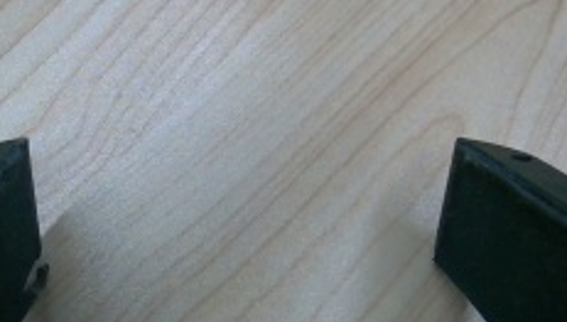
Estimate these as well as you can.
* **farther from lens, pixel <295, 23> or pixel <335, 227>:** pixel <295, 23>
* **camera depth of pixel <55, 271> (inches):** 3.7
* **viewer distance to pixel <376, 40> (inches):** 5.1
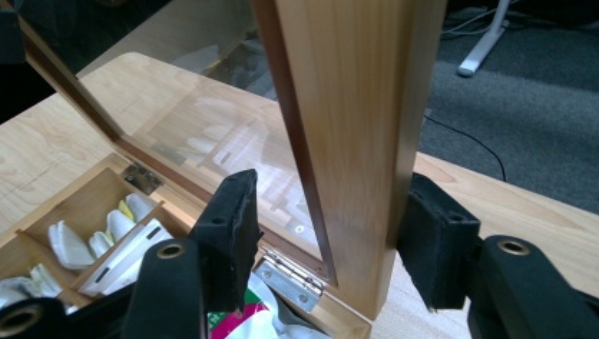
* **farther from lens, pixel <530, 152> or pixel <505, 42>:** pixel <505, 42>
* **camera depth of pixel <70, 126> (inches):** 16.0
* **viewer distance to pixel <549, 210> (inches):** 9.7
